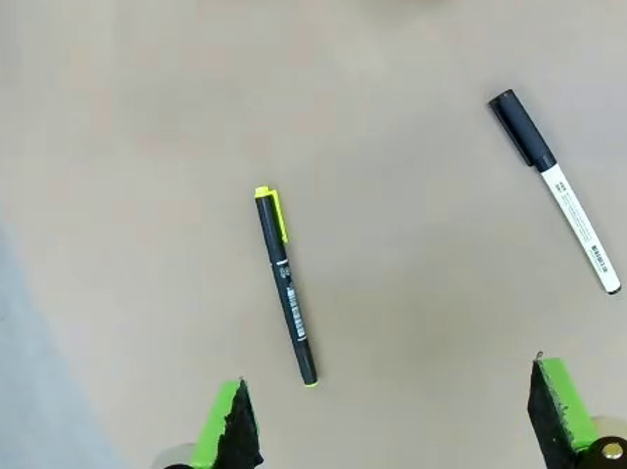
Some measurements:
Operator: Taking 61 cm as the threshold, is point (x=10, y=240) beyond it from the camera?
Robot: Nope.
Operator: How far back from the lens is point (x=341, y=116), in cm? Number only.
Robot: 29.6
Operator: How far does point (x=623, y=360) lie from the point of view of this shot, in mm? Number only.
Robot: 276
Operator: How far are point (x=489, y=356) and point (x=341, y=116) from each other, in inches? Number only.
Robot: 6.9
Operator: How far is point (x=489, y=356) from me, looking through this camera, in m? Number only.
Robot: 0.298
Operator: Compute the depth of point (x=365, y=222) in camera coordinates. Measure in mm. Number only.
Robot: 304
